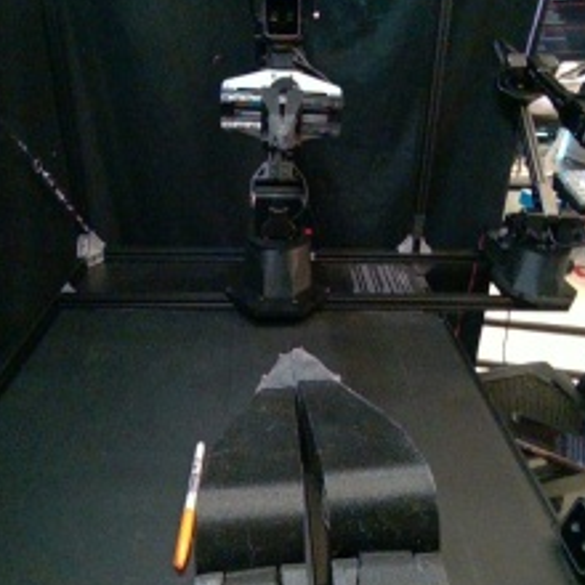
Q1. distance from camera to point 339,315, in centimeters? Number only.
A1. 79.8

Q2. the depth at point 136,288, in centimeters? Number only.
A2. 84.3

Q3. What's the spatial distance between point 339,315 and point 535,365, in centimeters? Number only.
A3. 56.3

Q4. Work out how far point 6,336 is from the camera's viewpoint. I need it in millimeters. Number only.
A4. 652

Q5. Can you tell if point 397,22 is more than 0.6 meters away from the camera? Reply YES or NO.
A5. YES

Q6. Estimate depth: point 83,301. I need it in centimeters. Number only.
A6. 78.3

